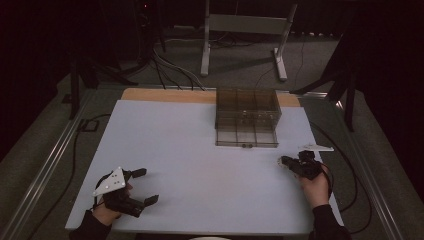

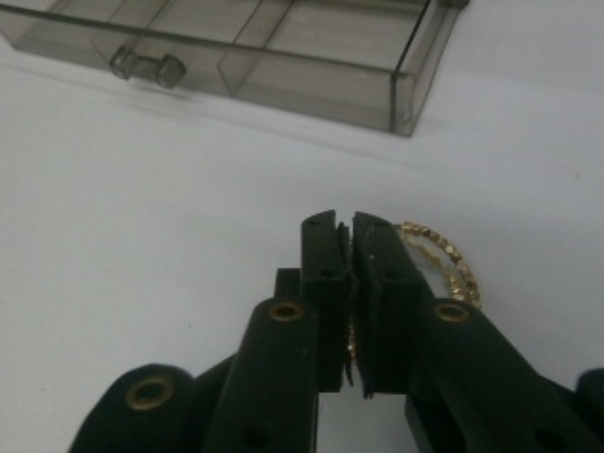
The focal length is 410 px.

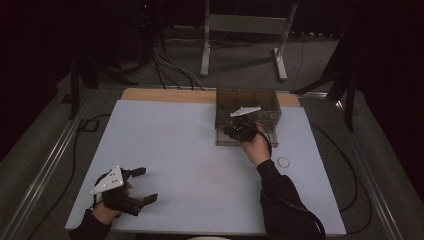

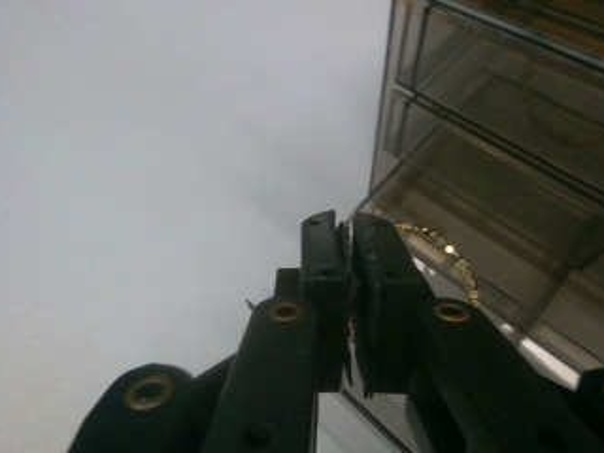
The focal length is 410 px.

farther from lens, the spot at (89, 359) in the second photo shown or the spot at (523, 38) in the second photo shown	The spot at (523, 38) in the second photo shown
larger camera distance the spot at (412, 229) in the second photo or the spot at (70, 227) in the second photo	The spot at (70, 227) in the second photo
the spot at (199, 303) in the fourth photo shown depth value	18 cm
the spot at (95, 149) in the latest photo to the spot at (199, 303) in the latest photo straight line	12 cm
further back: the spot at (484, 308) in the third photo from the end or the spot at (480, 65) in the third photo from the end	The spot at (480, 65) in the third photo from the end
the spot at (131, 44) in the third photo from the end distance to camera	18 cm
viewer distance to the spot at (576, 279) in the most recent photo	17 cm
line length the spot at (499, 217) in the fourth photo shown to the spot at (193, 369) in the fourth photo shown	13 cm
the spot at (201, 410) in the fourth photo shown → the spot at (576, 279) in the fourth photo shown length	17 cm
